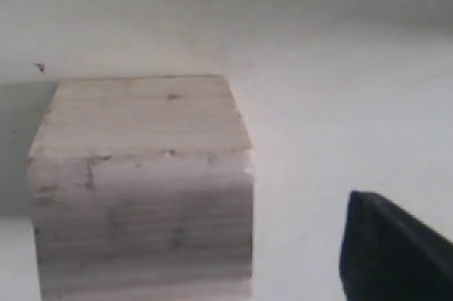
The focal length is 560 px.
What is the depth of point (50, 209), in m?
0.121
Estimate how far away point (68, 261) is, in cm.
12.6
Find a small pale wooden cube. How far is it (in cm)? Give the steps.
Pixel: (140, 179)
Edge pixels: (33, 210), (251, 203)
Span in the image = sqrt((251 - 33)^2 + (210 - 203)^2) = 218 px
True span: about 4.7 cm
Depth = focal length * true span / span in the image = 560 * 4.7 / 218 = 12.1 cm
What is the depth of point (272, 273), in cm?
18.9
